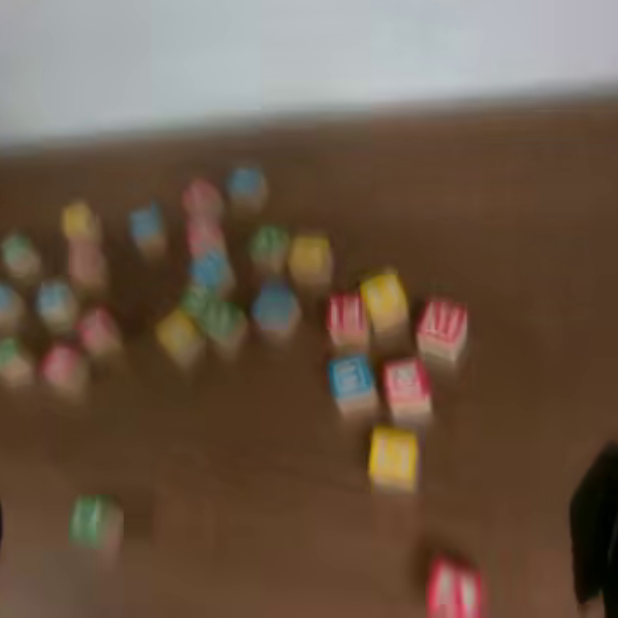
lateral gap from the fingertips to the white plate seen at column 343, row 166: No white plate in view
green cube position in the image: column 93, row 519
